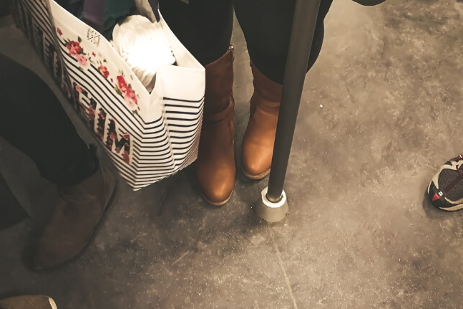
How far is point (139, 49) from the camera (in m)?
0.607
